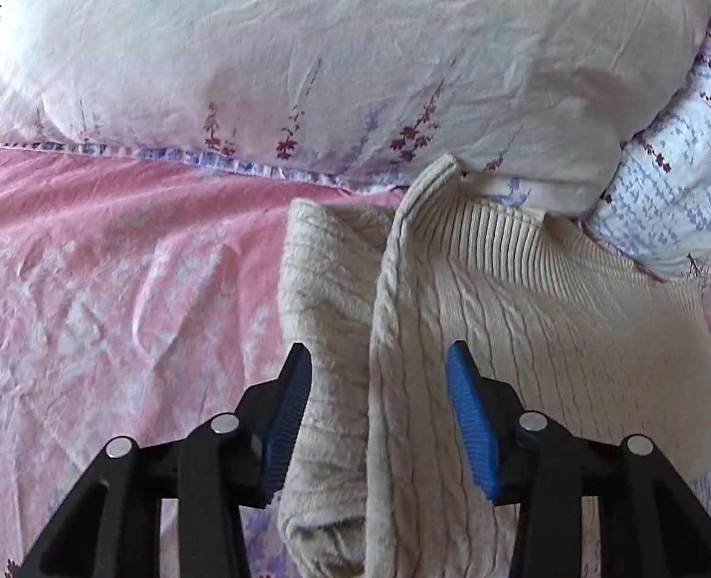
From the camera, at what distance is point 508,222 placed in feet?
0.79

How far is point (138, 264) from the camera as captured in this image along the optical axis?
16.1cm

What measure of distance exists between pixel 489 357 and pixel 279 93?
16.3 centimetres

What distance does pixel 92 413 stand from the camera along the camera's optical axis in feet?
0.39

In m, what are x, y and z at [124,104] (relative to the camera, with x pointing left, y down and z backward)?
(0.113, -0.085, -0.137)

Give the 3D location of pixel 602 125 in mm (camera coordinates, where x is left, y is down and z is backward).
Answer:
(-168, -110, -194)

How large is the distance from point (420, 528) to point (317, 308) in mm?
99

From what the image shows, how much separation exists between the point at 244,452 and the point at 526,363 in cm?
16.3

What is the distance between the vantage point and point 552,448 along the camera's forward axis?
6.6 cm

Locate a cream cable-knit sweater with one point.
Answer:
(535, 315)

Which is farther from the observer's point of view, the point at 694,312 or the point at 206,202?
the point at 694,312

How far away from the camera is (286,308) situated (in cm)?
15.8

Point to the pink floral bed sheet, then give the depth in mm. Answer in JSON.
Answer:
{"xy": [81, 291], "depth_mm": 141}

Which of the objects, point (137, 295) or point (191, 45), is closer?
point (191, 45)

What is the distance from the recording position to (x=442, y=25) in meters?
0.13

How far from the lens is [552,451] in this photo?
0.07 meters

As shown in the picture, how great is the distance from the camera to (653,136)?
23.3cm

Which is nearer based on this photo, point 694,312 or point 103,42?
point 103,42

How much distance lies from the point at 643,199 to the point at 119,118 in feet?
1.30
